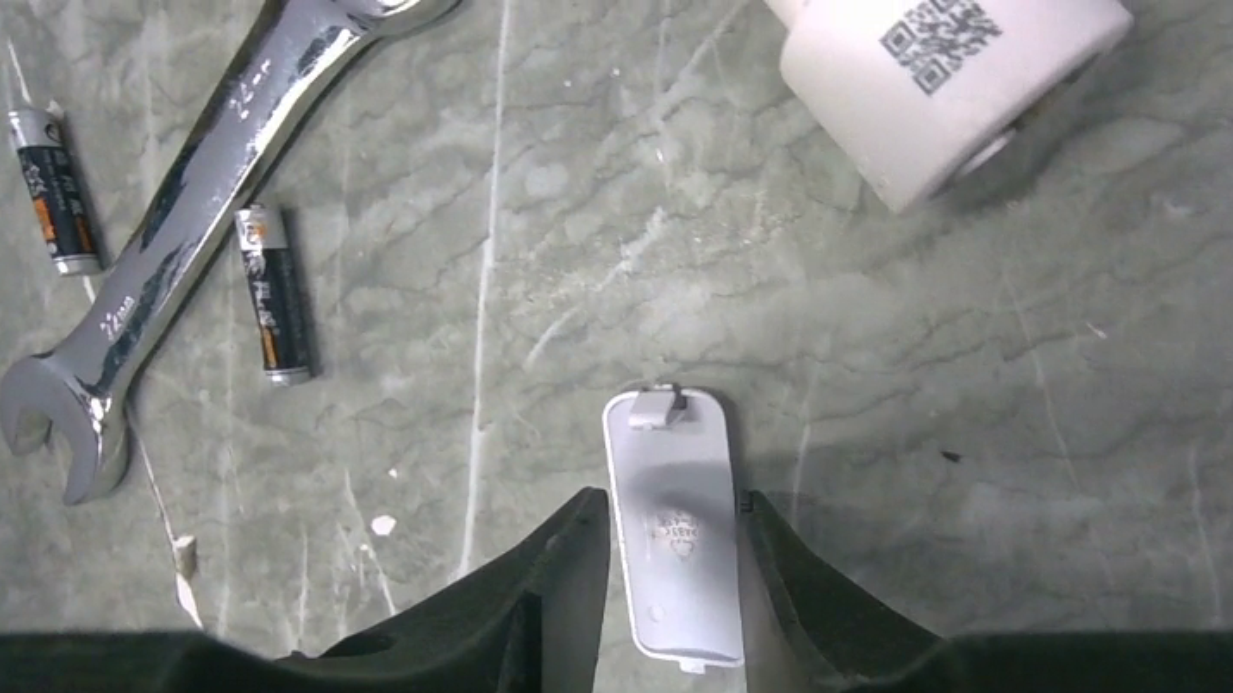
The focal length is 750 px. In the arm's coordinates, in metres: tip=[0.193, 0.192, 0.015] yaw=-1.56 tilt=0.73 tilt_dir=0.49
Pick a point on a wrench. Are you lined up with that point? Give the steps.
Wrench: at (68, 383)
Going straight down, the gripper lands at: (682, 493)
Offset right in the picture ≈ -0.183 m
Offset up in the picture ≈ 0.011 m
Picture right, in the arm's axes = (cos(yaw), sin(yaw)) = (cos(-1.56), sin(-1.56)) = (0.011, -1.000)
Picture up, in the arm's axes = (-sin(yaw), cos(yaw)) = (1.000, 0.011)
Move = offset right * picture right + offset up * picture up = -0.183 * (0.011, -1.000) + 0.011 * (1.000, 0.011) = (0.009, 0.183) m
Target = tip + move = (0.193, 0.192) + (0.009, 0.183) = (0.202, 0.375) m
Length of the move = sqrt(0.009^2 + 0.183^2) = 0.183 m
Lined up (within 0.02 m)? 0.183 >= 0.02, so no
